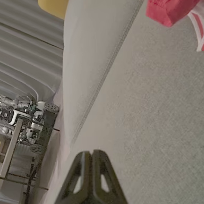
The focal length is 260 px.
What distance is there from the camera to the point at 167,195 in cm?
22.0

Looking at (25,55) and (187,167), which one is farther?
(25,55)

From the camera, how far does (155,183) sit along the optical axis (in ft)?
0.78

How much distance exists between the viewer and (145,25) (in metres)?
0.39

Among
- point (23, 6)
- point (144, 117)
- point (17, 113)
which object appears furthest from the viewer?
point (23, 6)

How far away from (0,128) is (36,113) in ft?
1.60

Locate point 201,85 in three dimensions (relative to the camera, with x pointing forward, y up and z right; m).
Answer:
(0.230, 0.013, 0.083)

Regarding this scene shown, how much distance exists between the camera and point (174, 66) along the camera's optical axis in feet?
0.90

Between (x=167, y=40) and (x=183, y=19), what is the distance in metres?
0.03

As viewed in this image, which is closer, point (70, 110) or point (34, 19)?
point (70, 110)

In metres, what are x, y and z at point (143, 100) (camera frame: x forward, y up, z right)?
(0.308, 0.001, 0.047)

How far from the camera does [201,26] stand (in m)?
0.25

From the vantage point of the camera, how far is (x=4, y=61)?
4.06 meters

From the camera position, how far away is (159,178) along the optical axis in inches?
9.27

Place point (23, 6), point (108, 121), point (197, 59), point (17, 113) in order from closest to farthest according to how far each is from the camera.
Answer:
point (197, 59) < point (108, 121) < point (17, 113) < point (23, 6)

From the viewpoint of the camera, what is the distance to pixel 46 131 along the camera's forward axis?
320.0cm

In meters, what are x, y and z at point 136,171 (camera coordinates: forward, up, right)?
(0.270, -0.073, 0.036)

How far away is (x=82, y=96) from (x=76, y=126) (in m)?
0.09

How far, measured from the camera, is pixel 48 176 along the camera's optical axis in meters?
2.56

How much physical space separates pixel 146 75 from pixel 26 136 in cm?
328.5

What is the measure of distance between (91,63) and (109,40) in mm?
93

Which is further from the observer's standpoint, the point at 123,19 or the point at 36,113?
the point at 36,113

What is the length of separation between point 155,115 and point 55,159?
2.44 meters
